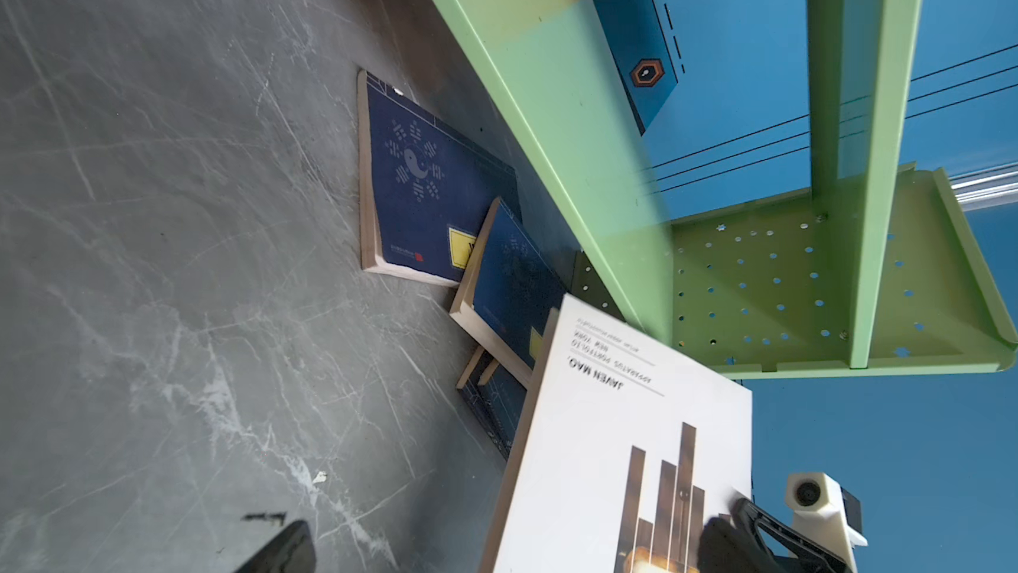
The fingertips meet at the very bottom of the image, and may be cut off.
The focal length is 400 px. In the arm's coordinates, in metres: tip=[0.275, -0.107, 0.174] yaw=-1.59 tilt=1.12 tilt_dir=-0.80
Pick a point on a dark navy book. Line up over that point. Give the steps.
Dark navy book: pixel (438, 180)
Spot straight below the gripper: (211, 484)
Gap right in the image: about 0.123 m
Gap up in the image: about 0.201 m
Image right, in the arm's axes = (cos(yaw), sin(yaw)) = (cos(-1.59), sin(-1.59)) = (-0.019, -1.000)
Image up, in the arm's axes = (-sin(yaw), cos(yaw)) = (1.000, -0.019)
Move = gap right * image right + gap up * image up = 0.123 * (-0.019, -1.000) + 0.201 * (1.000, -0.019) = (0.199, -0.127) m
Target = tip + move = (0.275, -0.107) + (0.199, -0.127) = (0.474, -0.234) m
Distance to move = sqrt(0.199^2 + (-0.127)^2) = 0.236 m
Lined up already (within 0.02 m)? 0.236 >= 0.02, so no
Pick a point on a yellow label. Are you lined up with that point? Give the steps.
Yellow label: pixel (462, 242)
Spot straight below the gripper: (211, 484)
Gap right in the image: about 0.152 m
Gap up in the image: about 0.162 m
Image right, in the arm's axes = (cos(yaw), sin(yaw)) = (cos(-1.59), sin(-1.59)) = (-0.019, -1.000)
Image up, in the arm's axes = (-sin(yaw), cos(yaw)) = (1.000, -0.019)
Move = gap right * image right + gap up * image up = 0.152 * (-0.019, -1.000) + 0.162 * (1.000, -0.019) = (0.159, -0.155) m
Target = tip + move = (0.275, -0.107) + (0.159, -0.155) = (0.434, -0.262) m
Distance to move = sqrt(0.159^2 + (-0.155)^2) = 0.222 m
Lined up (within 0.02 m)? 0.222 >= 0.02, so no
